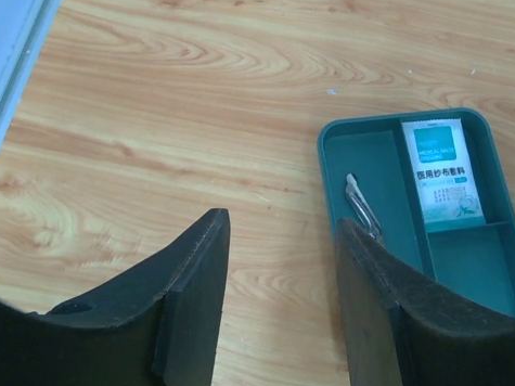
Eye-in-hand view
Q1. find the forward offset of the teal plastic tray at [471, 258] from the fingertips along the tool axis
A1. 12.2 centimetres

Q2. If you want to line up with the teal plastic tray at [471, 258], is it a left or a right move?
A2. right

